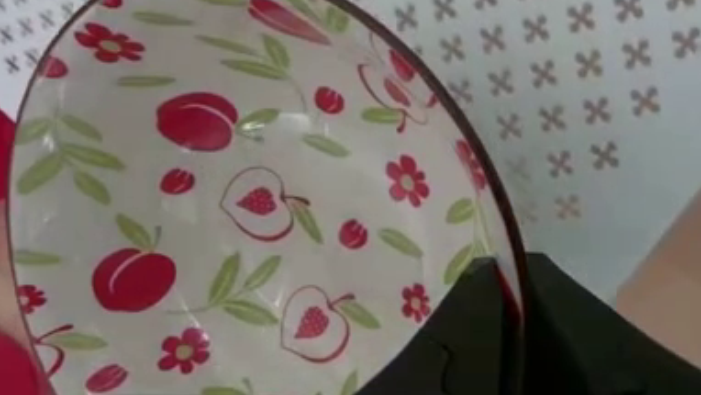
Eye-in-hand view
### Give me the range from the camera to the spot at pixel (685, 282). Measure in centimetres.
27.1

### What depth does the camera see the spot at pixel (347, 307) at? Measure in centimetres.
14.8

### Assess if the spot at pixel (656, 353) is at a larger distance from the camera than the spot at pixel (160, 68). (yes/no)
no

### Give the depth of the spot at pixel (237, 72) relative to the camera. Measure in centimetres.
13.2

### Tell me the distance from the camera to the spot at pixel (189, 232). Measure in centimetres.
15.3

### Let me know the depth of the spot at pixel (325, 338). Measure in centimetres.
15.0

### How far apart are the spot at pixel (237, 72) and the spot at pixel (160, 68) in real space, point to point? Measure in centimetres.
1.6

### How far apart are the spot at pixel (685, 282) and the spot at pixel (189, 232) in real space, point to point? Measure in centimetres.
23.6

